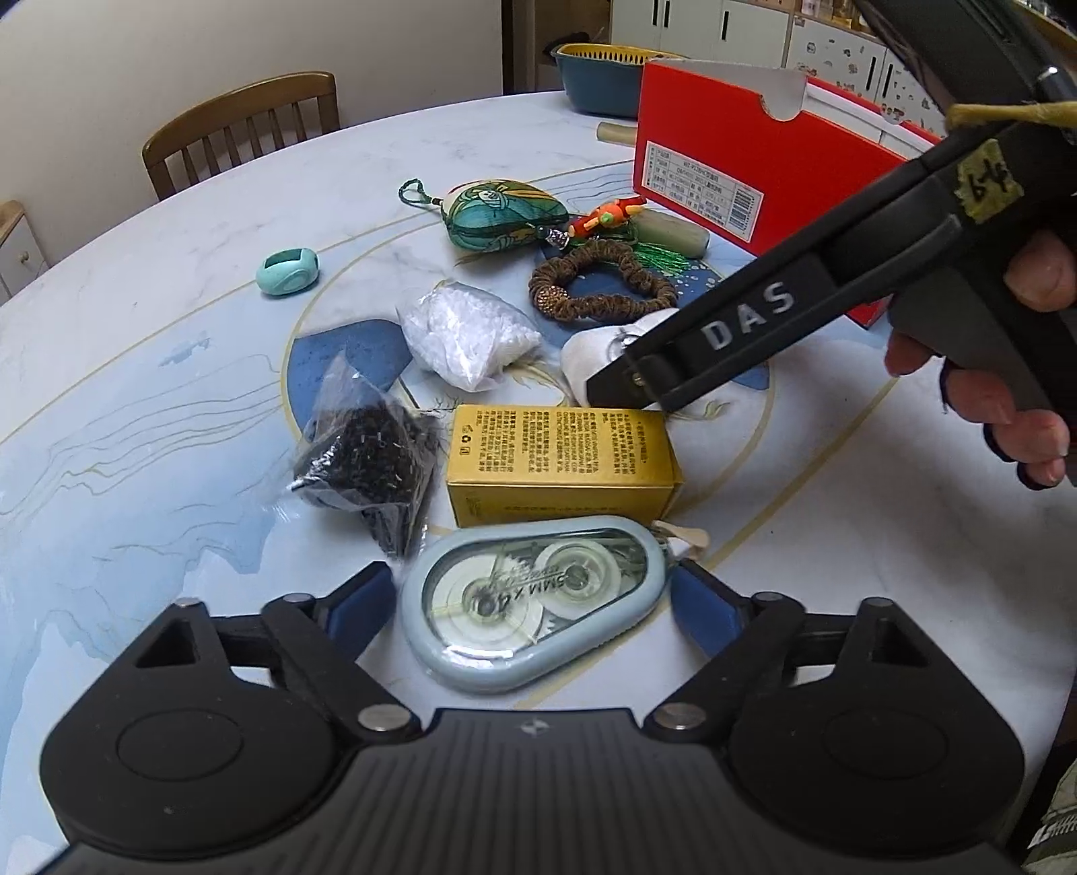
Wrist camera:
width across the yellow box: 3.7 cm.
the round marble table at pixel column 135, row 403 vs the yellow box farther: The round marble table.
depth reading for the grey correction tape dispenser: 14.2 cm.
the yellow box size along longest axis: 7.3 cm.
